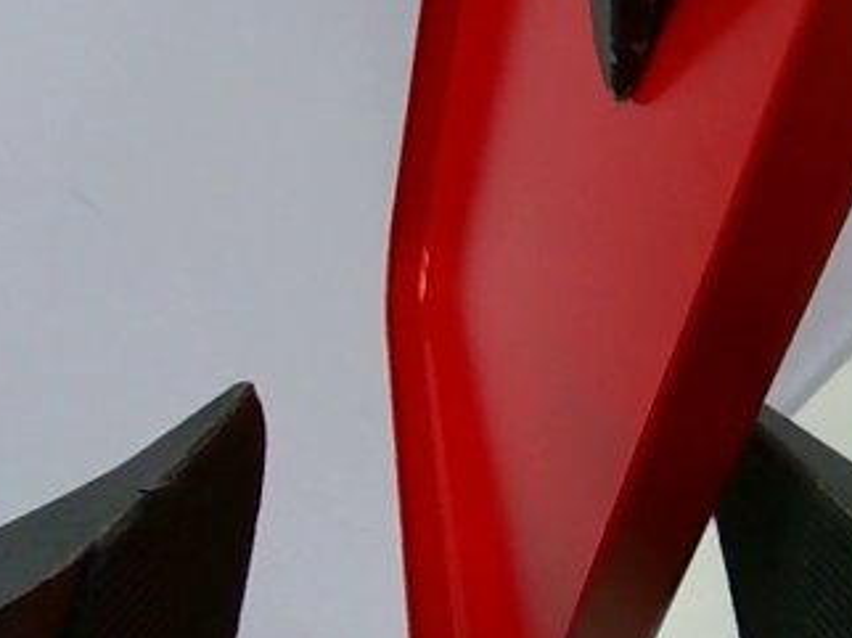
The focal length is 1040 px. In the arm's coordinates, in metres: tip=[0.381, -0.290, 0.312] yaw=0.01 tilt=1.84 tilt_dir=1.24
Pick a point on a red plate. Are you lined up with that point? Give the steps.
Red plate: at (604, 263)
Where the gripper would land, going straight down: (568, 476)
Gap right in the image ≈ 0.025 m
Gap up in the image ≈ 0.012 m
Image right, in the arm's axes = (cos(yaw), sin(yaw)) = (cos(0.01), sin(0.01)) = (1.000, 0.010)
Image up, in the arm's axes = (-sin(yaw), cos(yaw)) = (-0.010, 1.000)
Move = gap right × image right + gap up × image up = 0.025 × (1.000, 0.010) + 0.012 × (-0.010, 1.000) = (0.025, 0.012) m
Target = tip + move = (0.381, -0.290) + (0.025, 0.012) = (0.406, -0.278) m
Length of the move = √(0.025² + 0.012²) = 0.028 m
Lined up (within 0.02 m)? 0.028 ≥ 0.02, so no
